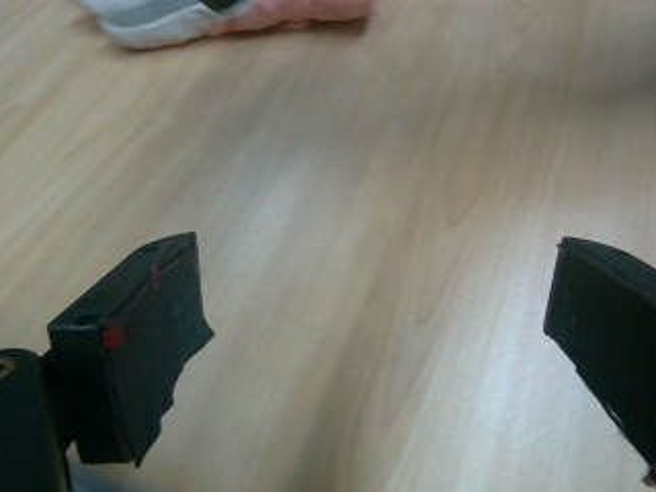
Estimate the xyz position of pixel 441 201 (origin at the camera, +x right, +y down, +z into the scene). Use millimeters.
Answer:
(63, -24, 244)

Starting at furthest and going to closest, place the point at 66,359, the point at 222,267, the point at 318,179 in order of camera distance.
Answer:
the point at 318,179 > the point at 222,267 > the point at 66,359

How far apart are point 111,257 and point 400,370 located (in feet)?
0.516

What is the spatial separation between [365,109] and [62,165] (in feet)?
0.604

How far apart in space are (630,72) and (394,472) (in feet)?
0.953

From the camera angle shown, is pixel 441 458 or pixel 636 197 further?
pixel 636 197

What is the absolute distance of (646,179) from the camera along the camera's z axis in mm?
249

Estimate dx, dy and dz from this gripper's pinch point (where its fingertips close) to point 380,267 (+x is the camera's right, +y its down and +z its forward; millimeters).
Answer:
(15, 4, 114)

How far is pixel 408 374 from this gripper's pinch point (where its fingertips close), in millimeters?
106

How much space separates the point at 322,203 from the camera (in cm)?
24.5

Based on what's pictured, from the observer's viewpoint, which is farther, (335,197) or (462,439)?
(335,197)

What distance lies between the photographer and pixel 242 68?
295 mm

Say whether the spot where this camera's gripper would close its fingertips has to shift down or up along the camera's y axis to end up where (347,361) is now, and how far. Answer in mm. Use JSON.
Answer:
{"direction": "down", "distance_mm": 47}

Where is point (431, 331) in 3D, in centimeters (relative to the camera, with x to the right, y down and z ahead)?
(4.9, 4.0, 21.0)

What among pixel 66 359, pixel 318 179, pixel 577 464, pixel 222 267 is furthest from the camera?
pixel 318 179

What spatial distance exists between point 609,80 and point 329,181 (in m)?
0.199

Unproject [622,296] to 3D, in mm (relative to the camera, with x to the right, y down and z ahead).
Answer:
(49, 8, 73)

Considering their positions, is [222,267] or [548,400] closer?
[548,400]

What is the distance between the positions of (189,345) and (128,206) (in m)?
0.179

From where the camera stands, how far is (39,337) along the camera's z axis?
212mm

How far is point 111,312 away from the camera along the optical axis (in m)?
0.067

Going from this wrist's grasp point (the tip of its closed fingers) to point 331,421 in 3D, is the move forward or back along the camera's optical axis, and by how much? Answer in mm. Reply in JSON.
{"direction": "forward", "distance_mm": 80}

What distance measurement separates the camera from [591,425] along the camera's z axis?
19.0 centimetres

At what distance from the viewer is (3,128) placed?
27.5 cm

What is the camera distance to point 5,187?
254mm

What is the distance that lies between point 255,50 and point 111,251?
0.547 ft

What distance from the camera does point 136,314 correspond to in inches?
2.84
